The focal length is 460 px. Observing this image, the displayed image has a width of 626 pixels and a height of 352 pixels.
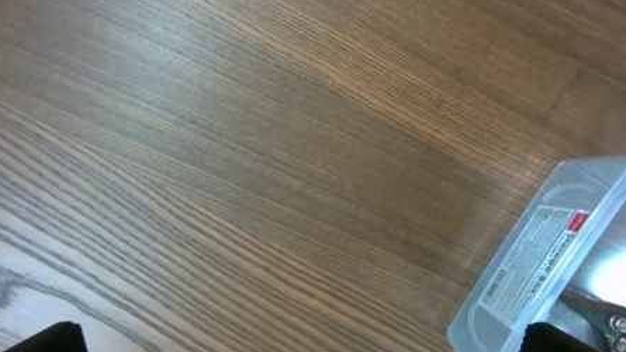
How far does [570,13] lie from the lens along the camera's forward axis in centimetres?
33.3

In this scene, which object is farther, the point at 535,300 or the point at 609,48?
the point at 609,48

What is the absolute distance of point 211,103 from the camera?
1.081ft

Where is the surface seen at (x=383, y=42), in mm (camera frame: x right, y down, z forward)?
(50, -95, 330)

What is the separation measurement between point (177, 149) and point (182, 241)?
0.220ft

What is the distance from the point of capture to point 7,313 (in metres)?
0.334

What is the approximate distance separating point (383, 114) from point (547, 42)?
0.131 meters

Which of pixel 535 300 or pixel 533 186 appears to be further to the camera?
pixel 533 186

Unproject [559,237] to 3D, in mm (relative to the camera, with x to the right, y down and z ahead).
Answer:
(143, 36, 265)

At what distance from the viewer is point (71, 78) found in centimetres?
32.6

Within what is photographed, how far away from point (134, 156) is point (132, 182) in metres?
0.019

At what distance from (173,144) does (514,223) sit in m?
0.258

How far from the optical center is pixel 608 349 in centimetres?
34.7

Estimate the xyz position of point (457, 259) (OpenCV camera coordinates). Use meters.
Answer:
(0.108, 0.063, 0.341)

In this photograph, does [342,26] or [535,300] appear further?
[342,26]

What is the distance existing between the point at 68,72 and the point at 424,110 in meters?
0.258

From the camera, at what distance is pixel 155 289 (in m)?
0.336

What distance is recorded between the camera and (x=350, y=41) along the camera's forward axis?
0.330 m

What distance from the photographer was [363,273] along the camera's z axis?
1.113ft

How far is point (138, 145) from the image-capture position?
1.082 feet

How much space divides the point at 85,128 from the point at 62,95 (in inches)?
1.14
